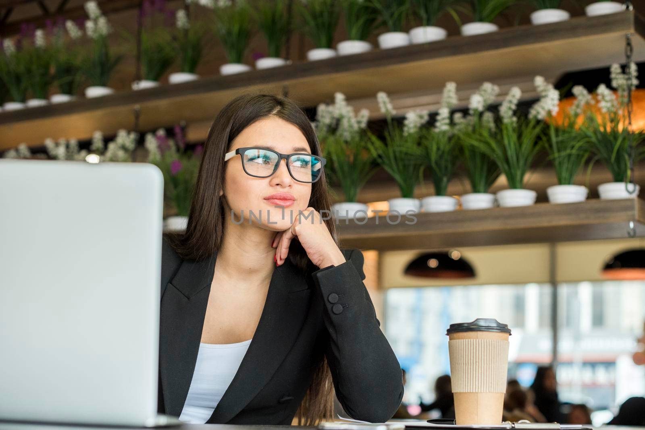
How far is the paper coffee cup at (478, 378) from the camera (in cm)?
114.8
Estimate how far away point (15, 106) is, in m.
4.121
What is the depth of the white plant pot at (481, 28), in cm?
293.4
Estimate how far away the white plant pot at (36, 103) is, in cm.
406.6
